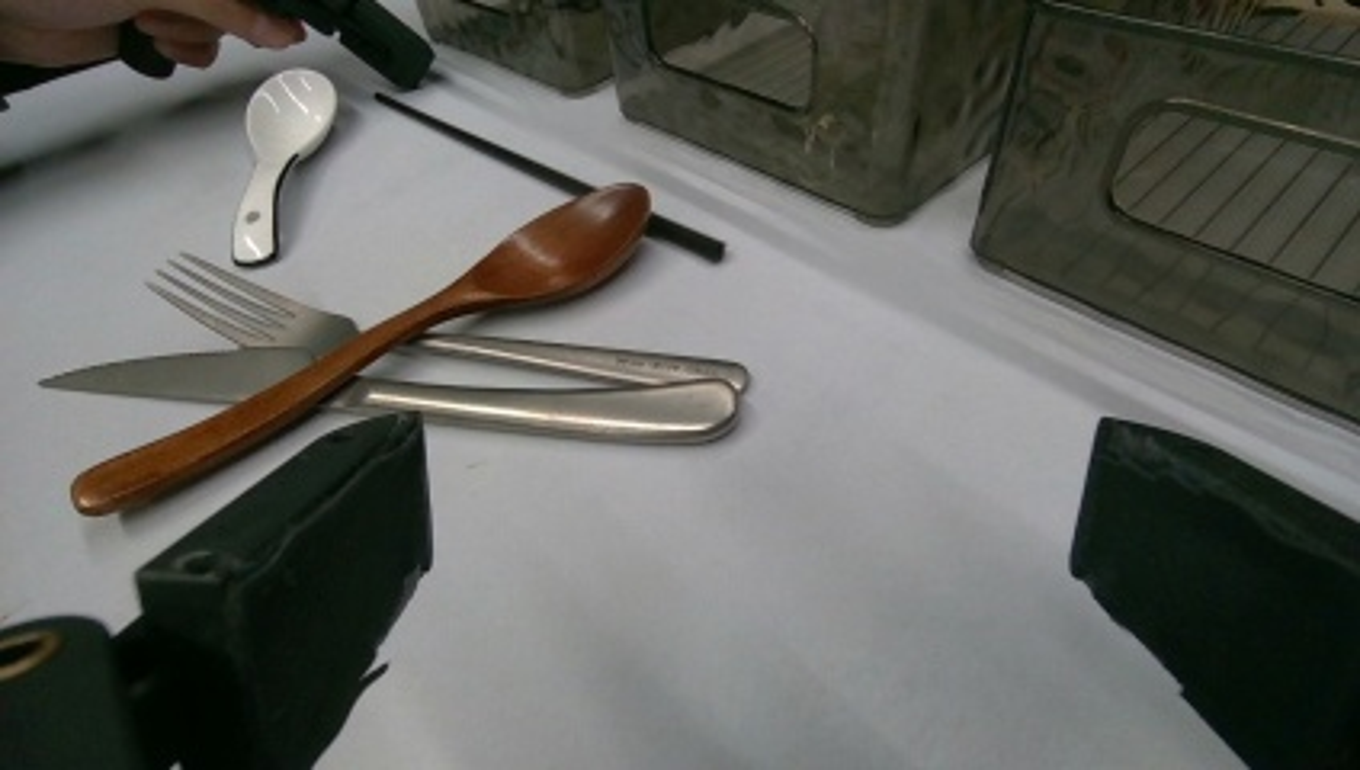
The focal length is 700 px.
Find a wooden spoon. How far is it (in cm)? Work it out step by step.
Position in the image: (386, 338)
Edges: (71, 500), (650, 210)
Span in the image = √((650 - 71)² + (500 - 210)²) = 648 px
Physical span ≈ 17.8 cm
Depth = focal length · physical span / span in the image = 700 · 17.8 / 648 = 19.2 cm
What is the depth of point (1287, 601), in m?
0.060
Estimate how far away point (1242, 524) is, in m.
0.063
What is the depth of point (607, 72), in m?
0.340
